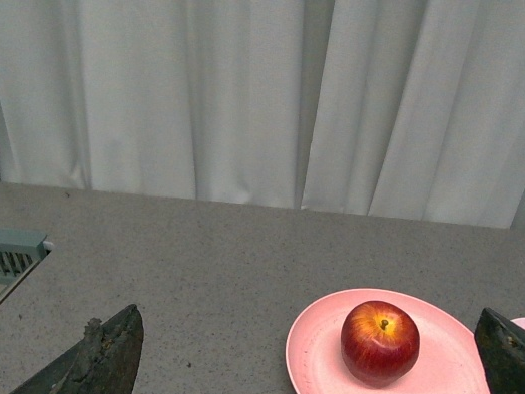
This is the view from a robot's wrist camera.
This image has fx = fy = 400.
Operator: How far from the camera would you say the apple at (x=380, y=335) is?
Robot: 391 millimeters
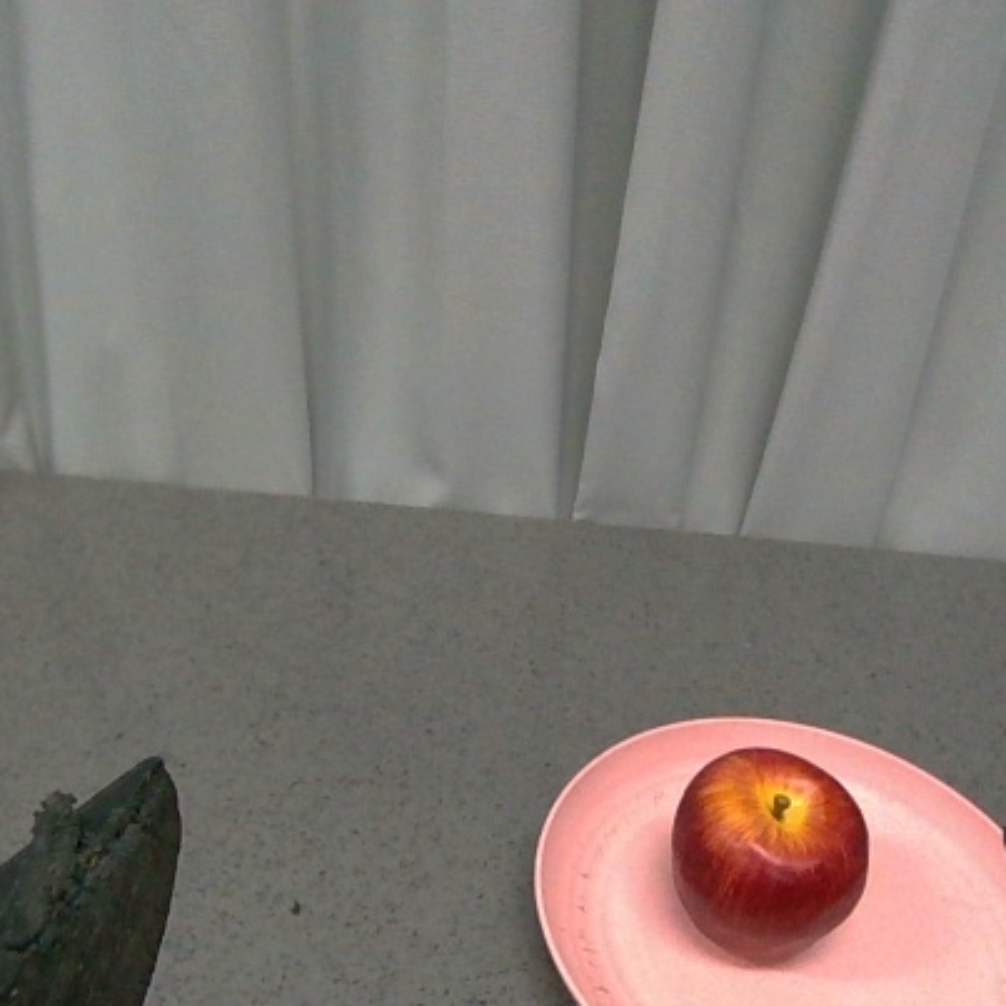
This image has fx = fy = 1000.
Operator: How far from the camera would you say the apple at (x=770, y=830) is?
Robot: 394 millimeters
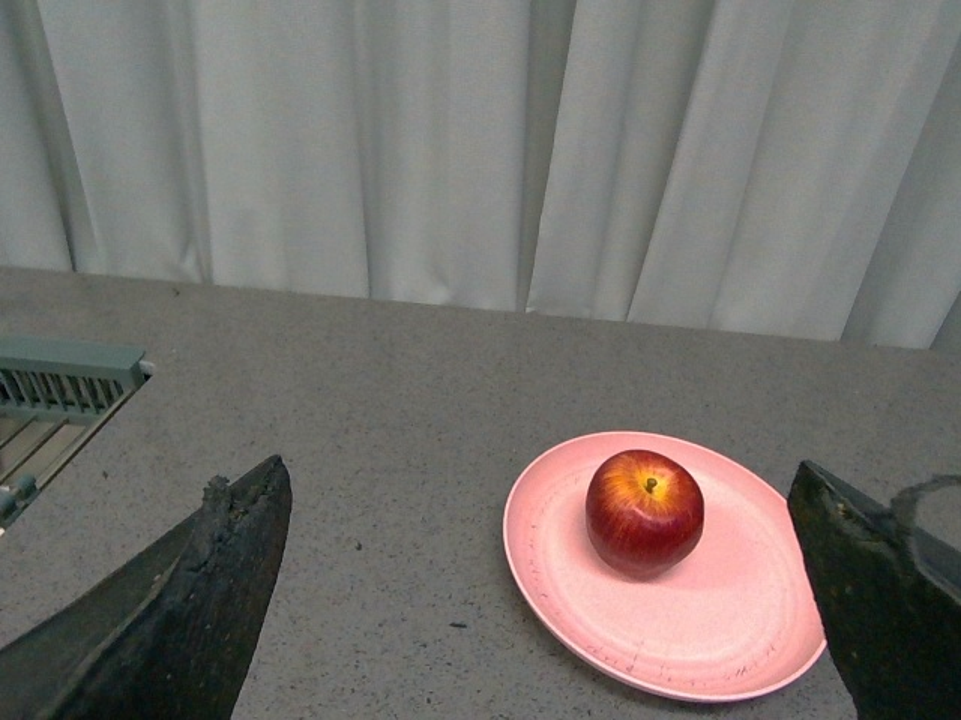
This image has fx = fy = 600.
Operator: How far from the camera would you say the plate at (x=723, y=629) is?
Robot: 389 millimeters
